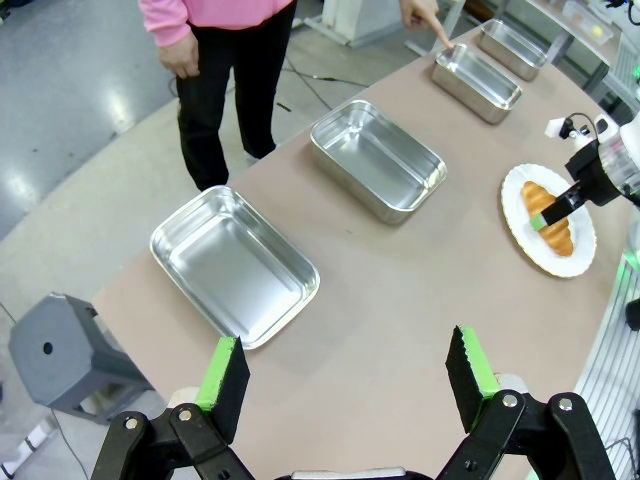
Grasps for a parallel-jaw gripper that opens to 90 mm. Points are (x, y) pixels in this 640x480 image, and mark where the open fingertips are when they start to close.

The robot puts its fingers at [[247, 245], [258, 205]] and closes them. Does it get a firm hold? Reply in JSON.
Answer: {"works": true}

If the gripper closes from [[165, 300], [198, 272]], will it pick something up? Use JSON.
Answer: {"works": true}

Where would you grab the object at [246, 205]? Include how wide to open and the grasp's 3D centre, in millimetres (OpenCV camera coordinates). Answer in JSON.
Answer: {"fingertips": [[246, 254], [266, 204]], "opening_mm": 72, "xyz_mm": [-79, -21, 448]}

